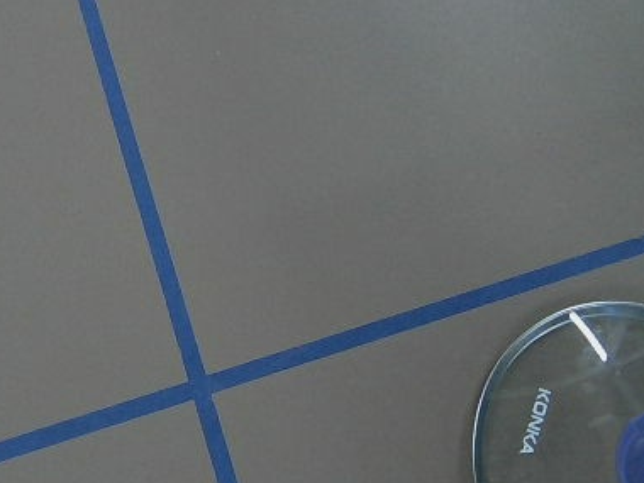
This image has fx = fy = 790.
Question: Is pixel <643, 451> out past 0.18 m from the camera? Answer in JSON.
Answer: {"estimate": true}

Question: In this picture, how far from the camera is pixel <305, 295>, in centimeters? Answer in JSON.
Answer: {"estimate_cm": 44.7}

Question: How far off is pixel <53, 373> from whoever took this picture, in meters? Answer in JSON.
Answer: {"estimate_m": 0.419}

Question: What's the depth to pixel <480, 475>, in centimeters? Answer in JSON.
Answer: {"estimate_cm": 43.8}

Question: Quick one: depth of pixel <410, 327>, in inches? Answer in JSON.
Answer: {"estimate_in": 17.8}

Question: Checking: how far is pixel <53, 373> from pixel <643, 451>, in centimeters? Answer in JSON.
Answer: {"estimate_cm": 30.2}

